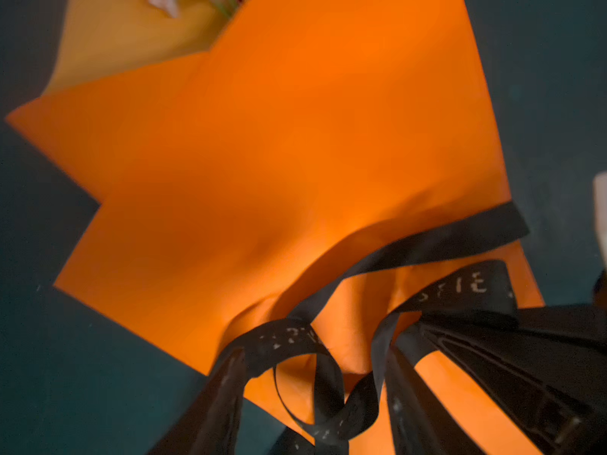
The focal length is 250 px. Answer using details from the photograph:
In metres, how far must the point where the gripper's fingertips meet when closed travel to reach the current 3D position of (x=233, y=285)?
0.097

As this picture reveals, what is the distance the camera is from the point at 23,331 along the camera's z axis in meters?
0.179

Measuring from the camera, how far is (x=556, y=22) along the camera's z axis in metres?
0.189

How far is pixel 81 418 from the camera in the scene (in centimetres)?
18.4

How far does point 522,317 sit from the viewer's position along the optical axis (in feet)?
0.412

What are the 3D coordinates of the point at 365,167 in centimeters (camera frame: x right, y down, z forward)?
(4.1, -3.6, 16.3)

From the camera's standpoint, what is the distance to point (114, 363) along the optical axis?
183 mm

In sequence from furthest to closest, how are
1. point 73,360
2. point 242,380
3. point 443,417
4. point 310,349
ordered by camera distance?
point 73,360 → point 310,349 → point 242,380 → point 443,417

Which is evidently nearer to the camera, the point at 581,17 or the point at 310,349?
the point at 310,349

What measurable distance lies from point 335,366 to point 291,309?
1.84 inches

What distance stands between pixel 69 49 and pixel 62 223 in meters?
0.105

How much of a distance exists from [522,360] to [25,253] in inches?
11.50

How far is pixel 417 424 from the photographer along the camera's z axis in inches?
2.62

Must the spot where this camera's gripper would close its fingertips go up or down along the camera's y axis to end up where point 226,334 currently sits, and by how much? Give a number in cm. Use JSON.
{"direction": "down", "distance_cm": 2.1}

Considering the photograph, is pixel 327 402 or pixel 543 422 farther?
pixel 327 402

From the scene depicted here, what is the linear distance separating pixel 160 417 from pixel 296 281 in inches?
5.17

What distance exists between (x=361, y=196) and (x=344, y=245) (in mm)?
34

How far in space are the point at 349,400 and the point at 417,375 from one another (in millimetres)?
124

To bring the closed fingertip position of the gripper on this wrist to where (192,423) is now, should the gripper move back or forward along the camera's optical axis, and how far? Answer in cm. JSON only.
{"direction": "back", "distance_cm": 3.1}

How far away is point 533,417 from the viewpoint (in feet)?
0.378

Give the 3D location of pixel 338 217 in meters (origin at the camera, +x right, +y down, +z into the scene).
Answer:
(0.024, -0.007, 0.170)

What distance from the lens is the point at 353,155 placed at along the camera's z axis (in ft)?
0.521

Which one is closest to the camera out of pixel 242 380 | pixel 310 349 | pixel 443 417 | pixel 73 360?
pixel 443 417

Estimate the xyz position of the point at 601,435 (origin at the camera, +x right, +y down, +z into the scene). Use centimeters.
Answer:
(11.3, 7.4, 9.3)

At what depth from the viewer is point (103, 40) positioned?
0.169 metres

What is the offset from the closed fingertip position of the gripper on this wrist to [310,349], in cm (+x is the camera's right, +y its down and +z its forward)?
(0.1, 2.2, 6.6)
